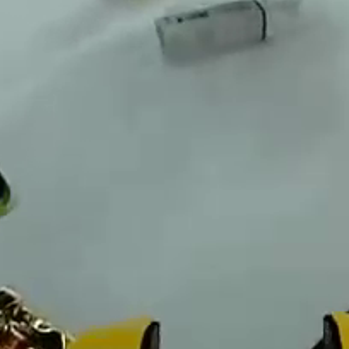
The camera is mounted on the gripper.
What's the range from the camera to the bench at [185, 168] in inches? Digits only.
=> 8.1
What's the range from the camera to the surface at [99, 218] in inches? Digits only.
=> 7.7
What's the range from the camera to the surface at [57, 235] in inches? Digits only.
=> 7.6
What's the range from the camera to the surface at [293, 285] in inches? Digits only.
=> 6.2
